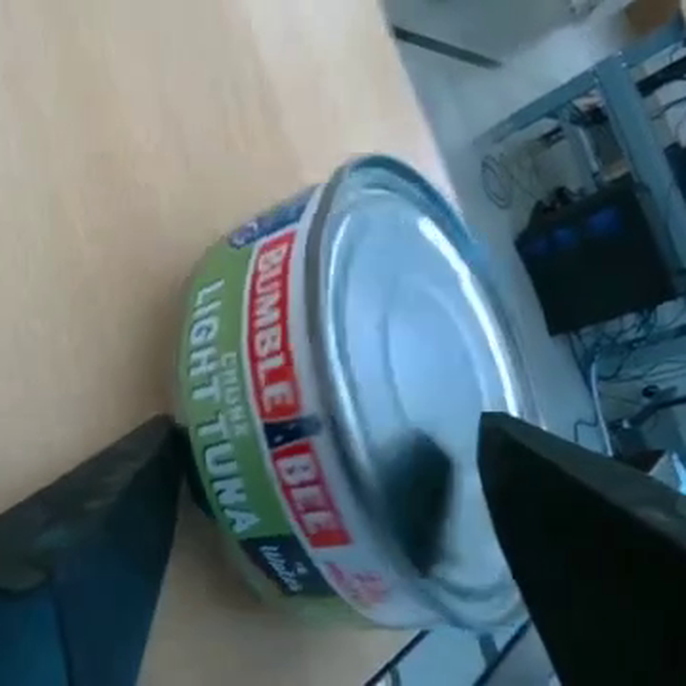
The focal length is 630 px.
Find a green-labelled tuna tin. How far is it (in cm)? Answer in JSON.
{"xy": [324, 383], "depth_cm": 8.4}
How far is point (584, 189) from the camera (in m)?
2.738
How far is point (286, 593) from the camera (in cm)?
9.8
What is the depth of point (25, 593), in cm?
5.5
